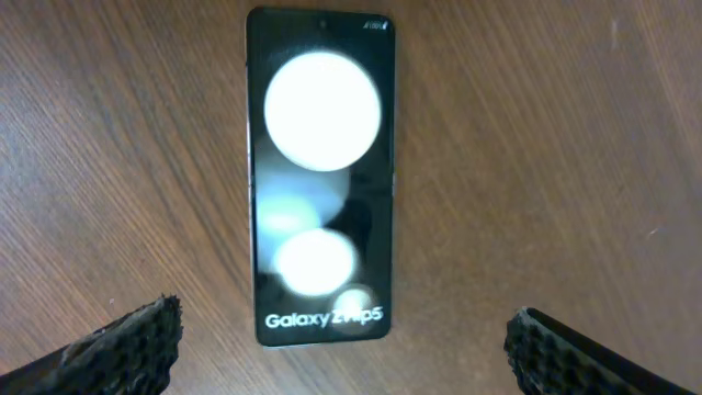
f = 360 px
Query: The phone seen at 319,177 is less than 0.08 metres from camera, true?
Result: no
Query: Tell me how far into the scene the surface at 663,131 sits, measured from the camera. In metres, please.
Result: 0.22 metres
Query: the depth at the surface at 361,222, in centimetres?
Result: 18 centimetres
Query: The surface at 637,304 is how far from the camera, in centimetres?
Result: 22 centimetres
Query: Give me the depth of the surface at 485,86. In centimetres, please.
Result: 19 centimetres
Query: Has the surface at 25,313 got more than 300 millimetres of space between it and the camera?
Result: no
